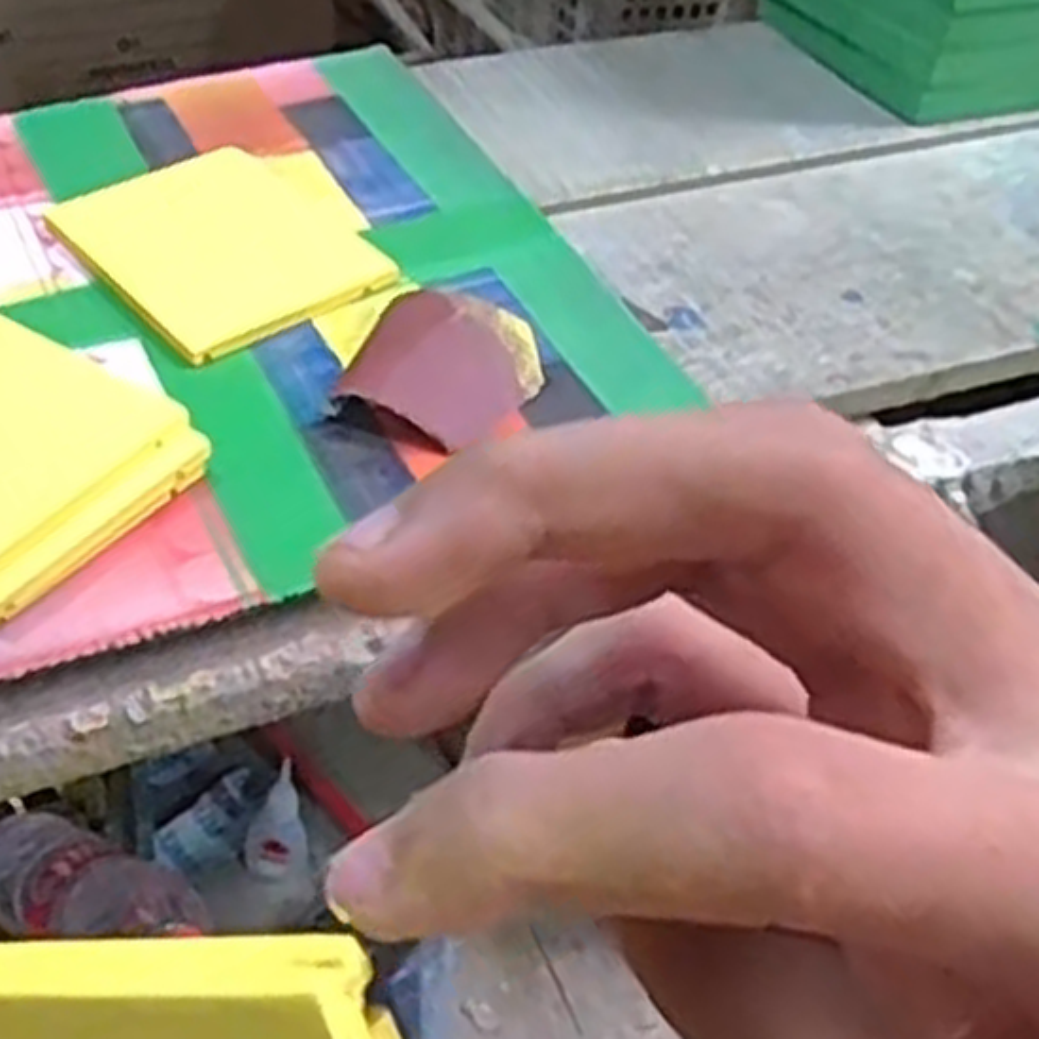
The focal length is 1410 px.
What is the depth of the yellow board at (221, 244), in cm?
66.2
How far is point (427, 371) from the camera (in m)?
0.567
